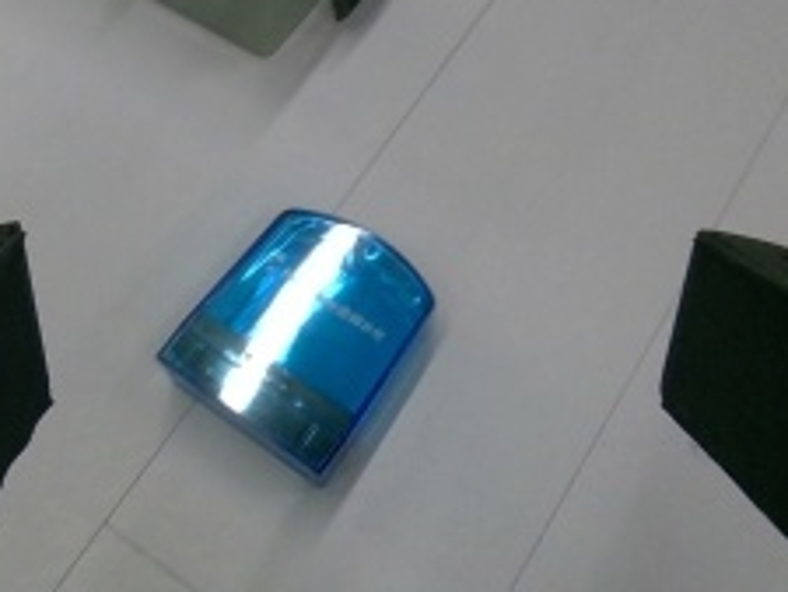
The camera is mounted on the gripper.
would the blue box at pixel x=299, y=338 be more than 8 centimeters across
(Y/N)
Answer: N.
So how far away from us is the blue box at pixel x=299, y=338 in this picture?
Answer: 188 millimeters from the camera.
